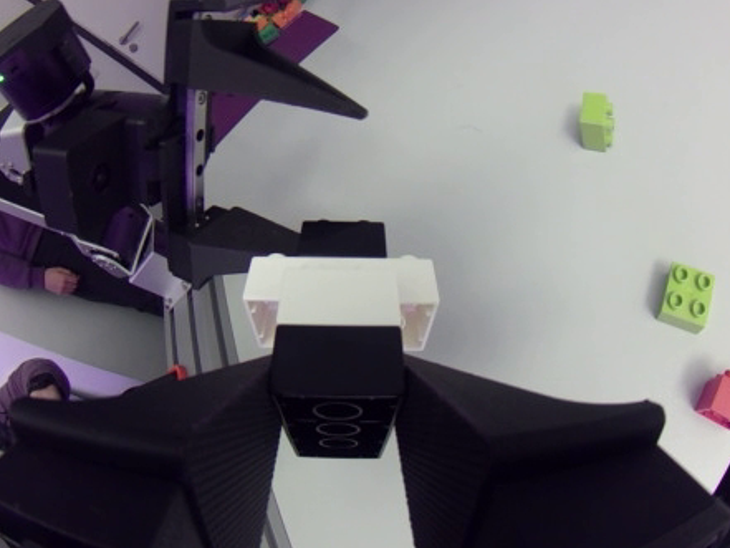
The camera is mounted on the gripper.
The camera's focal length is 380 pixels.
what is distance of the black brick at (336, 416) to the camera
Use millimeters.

Depth: 95 millimeters.

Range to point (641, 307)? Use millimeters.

It's 184 millimeters away.

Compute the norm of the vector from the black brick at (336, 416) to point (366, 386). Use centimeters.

They're about 1.5 centimeters apart.

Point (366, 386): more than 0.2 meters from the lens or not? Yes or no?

no

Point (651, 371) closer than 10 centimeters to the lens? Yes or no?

no

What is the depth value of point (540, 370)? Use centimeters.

I'd say 21.0 centimeters.

